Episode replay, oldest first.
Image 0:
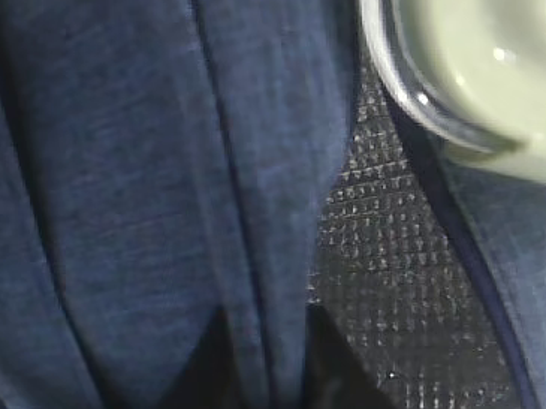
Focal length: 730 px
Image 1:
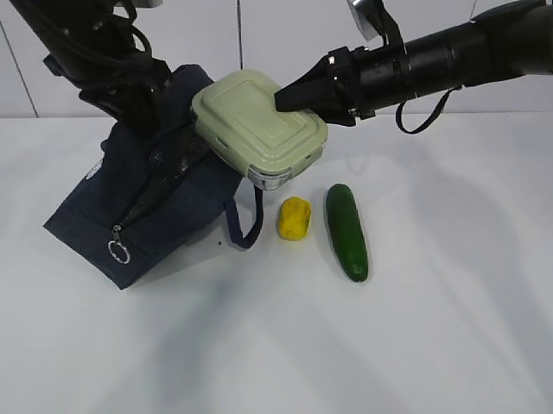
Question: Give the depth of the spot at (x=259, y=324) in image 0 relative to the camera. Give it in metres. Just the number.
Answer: 0.09

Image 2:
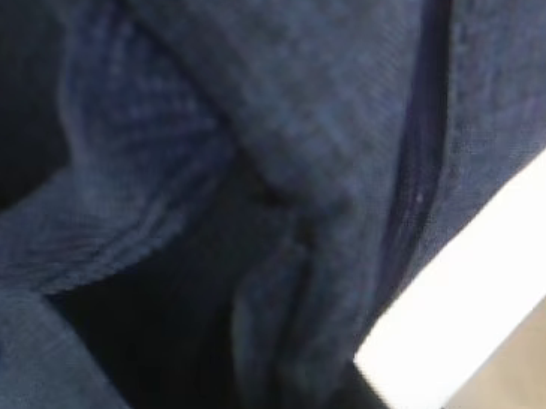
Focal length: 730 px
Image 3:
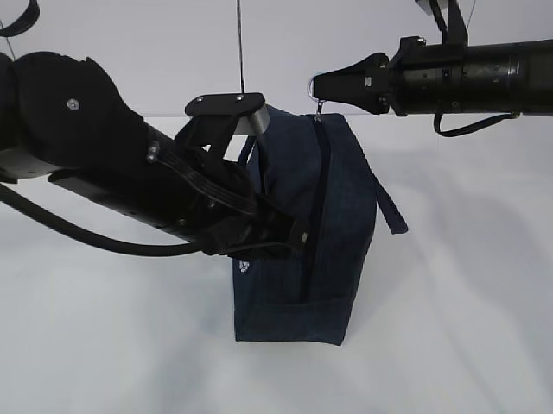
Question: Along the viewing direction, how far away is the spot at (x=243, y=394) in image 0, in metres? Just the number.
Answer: 0.09

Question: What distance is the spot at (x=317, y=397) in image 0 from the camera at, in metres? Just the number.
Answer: 0.09

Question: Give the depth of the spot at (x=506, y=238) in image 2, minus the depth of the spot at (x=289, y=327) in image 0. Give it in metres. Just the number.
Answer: 0.25

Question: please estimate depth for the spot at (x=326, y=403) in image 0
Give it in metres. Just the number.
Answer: 0.09

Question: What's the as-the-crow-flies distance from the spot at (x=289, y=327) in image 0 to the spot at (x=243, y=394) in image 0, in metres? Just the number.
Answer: 0.01

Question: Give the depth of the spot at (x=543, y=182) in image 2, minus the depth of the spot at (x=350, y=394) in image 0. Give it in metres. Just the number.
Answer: 0.27

